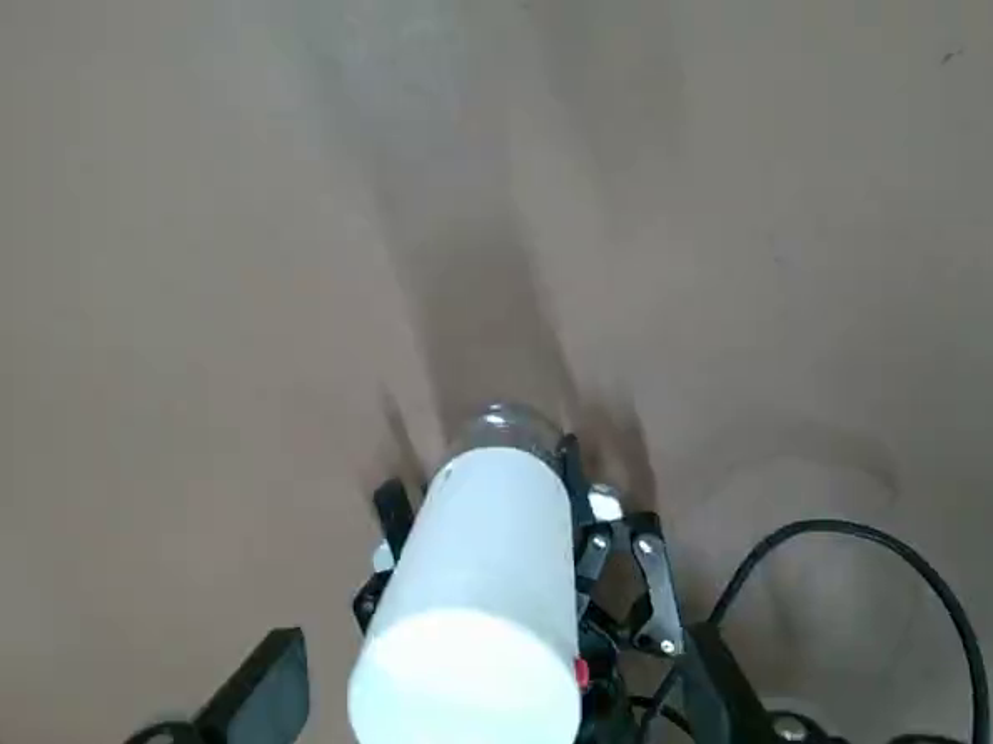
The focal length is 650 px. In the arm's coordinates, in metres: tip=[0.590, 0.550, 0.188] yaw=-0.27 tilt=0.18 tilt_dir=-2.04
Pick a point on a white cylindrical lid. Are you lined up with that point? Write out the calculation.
White cylindrical lid: pixel (464, 701)
Going straight down, the gripper lands at: (501, 624)
Error right in the image ≈ -0.009 m
Error up in the image ≈ -0.017 m
Image right, in the arm's axes = (cos(yaw), sin(yaw)) = (cos(-0.27), sin(-0.27)) = (0.964, -0.267)
Image up, in the arm's axes = (-sin(yaw), cos(yaw)) = (0.267, 0.964)
Move = error right * image right + error up * image up = -0.009 * (0.964, -0.267) + (-0.017) * (0.267, 0.964) = (-0.013, -0.014) m
Target = tip + move = (0.590, 0.550) + (-0.013, -0.014) = (0.577, 0.536) m
Distance to move = sqrt((-0.013)^2 + (-0.014)^2) = 0.019 m
Lined up (within 0.02 m)? 0.019 < 0.02, so yes
